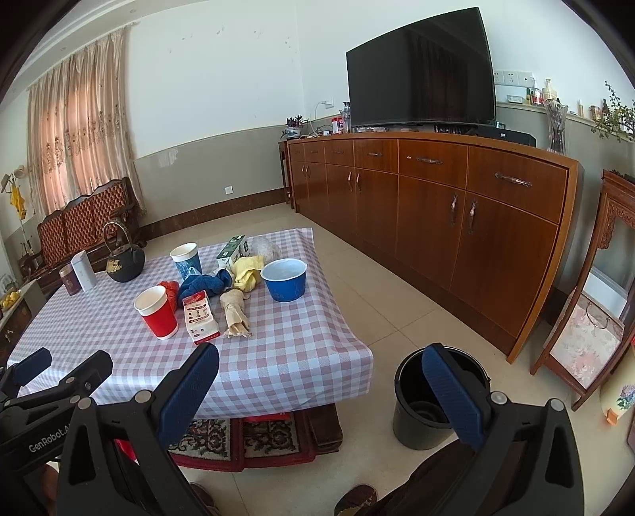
The z-distance from the camera to the point at (139, 335) is 0.4 m.
The distance from the point at (214, 161) to the point at (181, 162) is 0.4 m.
The z-distance from the camera to the point at (311, 116) is 2.4 m.
The distance from the point at (270, 479) to the point at (197, 377) is 0.7 m.
By my estimate, the point at (214, 161) is 2.4 m from the camera.
The estimated distance from the point at (320, 133) to the point at (311, 116) is 0.6 m.
From where the picture was taken, the point at (181, 162) is about 2.2 m away.
